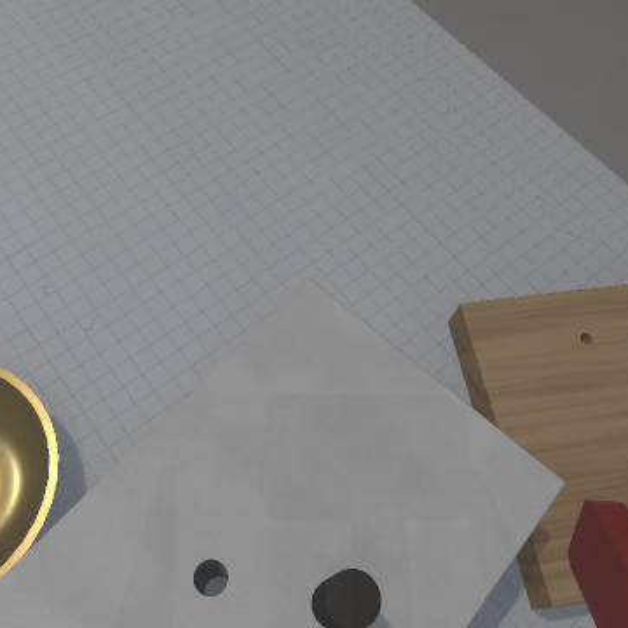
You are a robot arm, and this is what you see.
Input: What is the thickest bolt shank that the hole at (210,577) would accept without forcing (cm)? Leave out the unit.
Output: 1.0
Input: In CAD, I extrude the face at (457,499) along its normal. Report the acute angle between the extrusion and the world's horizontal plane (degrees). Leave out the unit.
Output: 90
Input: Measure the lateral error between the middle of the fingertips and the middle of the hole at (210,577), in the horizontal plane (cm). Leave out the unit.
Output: 1.4
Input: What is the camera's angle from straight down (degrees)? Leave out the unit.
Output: 27
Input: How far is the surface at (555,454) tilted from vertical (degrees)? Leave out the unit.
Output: 90
